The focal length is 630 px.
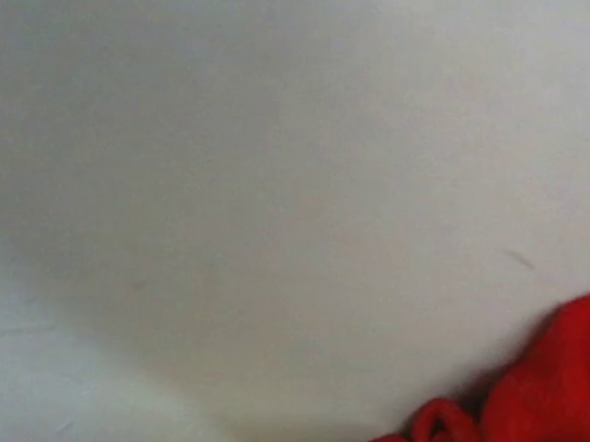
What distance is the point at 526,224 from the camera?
0.228 feet

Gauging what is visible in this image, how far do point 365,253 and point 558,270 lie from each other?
2.6 cm

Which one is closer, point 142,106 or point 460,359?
point 142,106

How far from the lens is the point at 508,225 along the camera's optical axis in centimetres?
6.9

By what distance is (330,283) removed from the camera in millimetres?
69

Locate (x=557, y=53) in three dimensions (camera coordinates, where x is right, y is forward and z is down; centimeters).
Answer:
(2.5, 6.0, -1.6)

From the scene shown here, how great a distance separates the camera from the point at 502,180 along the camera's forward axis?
6.6cm

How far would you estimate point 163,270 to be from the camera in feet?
0.21

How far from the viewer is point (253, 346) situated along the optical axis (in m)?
0.07

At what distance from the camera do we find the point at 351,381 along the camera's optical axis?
0.251ft

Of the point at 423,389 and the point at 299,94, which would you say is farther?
the point at 423,389

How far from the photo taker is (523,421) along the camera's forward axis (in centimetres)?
7.4

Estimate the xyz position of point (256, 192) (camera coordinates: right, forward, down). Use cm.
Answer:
(-0.4, 6.2, -0.3)

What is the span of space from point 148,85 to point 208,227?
0.047 ft

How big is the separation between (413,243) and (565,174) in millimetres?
18

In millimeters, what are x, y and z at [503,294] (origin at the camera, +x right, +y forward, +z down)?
(25, 74, 9)

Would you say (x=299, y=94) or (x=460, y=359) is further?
(x=460, y=359)

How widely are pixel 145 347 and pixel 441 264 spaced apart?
33 millimetres

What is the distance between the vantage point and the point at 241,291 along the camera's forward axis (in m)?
0.07

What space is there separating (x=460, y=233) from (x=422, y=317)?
0.01 meters

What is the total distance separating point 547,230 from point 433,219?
15 mm
